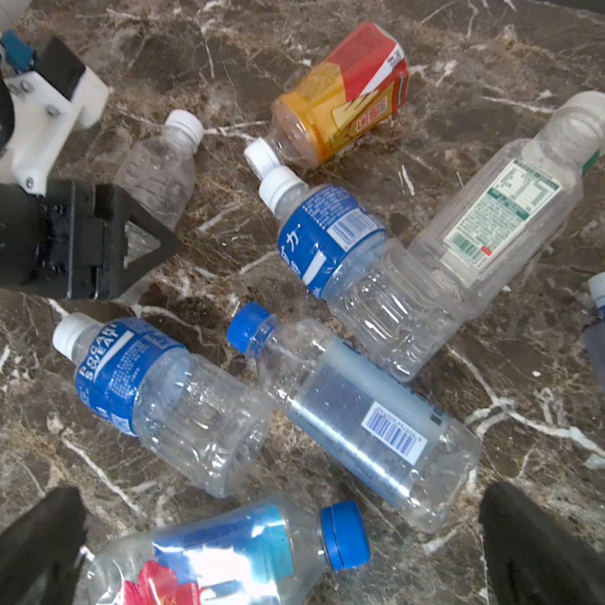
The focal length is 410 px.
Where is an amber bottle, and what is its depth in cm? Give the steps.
Pixel: (337, 98)
Edges: (258, 175), (401, 47)
Span in pixels = √((401 - 258)² + (175 - 47)²) = 192 px
Actual span ≈ 13.4 cm
Distance = focal length · actual span / span in pixels = 410 · 13.4 / 192 = 28.6 cm
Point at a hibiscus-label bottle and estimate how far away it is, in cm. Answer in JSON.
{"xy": [204, 570], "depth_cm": 22.5}
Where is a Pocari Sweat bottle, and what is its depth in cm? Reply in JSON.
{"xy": [165, 399], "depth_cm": 25.1}
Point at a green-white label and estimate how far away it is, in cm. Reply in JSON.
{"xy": [504, 213], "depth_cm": 24.5}
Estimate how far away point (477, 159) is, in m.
0.32
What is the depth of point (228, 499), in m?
0.28
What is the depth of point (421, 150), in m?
0.33
